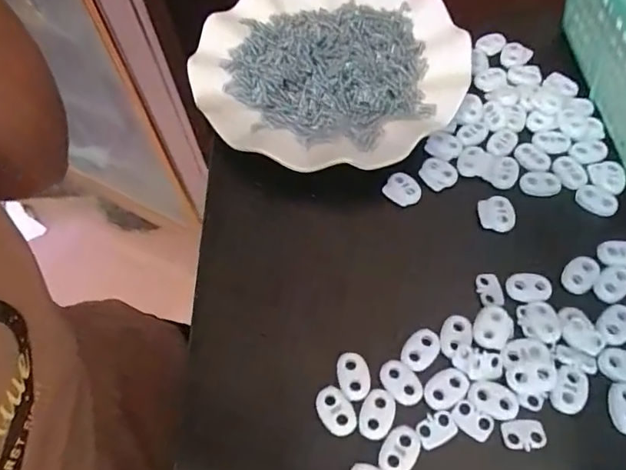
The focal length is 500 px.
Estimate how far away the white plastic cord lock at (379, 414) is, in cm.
23.3
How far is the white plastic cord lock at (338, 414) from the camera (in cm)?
23.4
